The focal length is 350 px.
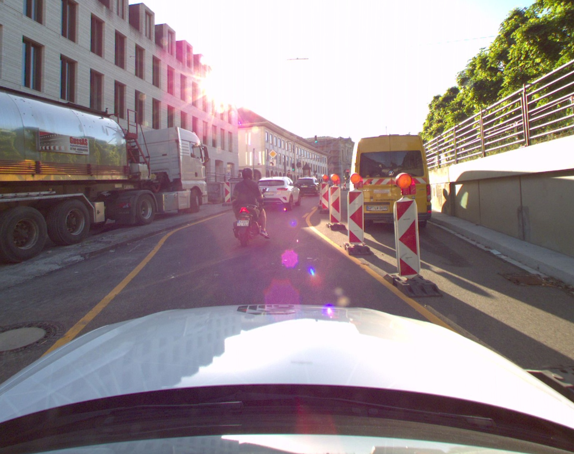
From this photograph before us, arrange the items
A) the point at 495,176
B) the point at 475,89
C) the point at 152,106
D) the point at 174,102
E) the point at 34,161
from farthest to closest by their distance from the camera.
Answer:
1. the point at 174,102
2. the point at 152,106
3. the point at 475,89
4. the point at 495,176
5. the point at 34,161

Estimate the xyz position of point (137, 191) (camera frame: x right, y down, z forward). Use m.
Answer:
(-4.62, -1.06, 10.31)

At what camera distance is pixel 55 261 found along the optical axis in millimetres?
6355

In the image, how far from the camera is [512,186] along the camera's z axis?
7.40 m

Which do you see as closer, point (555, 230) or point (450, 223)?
point (555, 230)

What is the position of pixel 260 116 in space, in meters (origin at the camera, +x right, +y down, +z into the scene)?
(-5.86, -22.83, 70.28)

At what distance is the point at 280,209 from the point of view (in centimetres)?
1560

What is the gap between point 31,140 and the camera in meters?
6.58

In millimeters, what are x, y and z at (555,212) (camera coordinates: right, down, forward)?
(4413, -290, 6191)

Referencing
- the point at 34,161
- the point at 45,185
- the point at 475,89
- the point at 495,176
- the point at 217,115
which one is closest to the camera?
the point at 34,161

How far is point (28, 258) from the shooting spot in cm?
647

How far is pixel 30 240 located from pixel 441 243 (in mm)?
8419

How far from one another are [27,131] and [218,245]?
14.7 ft

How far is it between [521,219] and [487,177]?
1.51 m

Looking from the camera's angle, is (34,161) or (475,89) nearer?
(34,161)

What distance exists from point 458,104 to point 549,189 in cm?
2647

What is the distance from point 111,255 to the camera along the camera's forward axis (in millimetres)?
6754

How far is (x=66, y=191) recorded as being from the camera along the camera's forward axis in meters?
8.05

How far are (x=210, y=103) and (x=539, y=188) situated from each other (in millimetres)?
36779

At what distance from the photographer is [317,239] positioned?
829cm

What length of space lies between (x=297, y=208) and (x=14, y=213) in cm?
1157

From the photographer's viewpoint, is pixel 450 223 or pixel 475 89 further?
pixel 475 89

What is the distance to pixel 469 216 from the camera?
994cm
